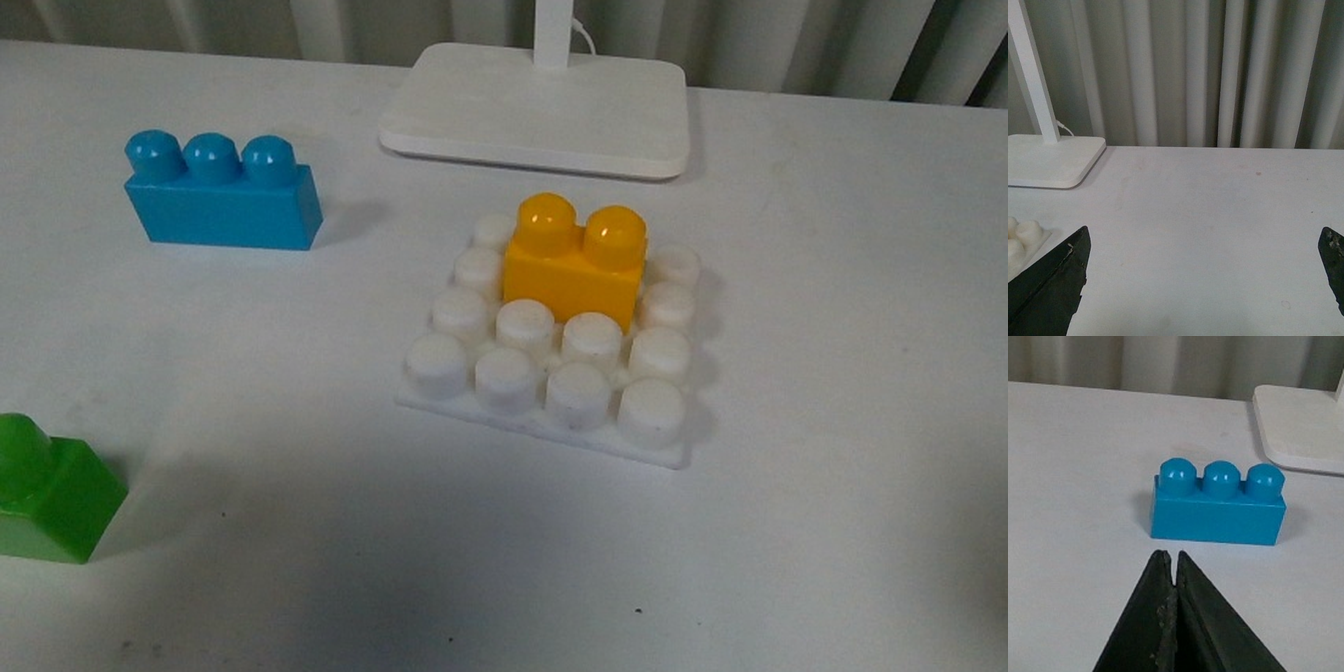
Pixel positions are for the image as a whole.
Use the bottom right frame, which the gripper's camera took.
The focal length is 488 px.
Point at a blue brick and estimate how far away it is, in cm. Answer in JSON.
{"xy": [1219, 504], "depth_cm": 35.0}
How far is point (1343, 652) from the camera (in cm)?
29.5
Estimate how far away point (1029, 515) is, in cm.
39.3
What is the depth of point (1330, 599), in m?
0.330
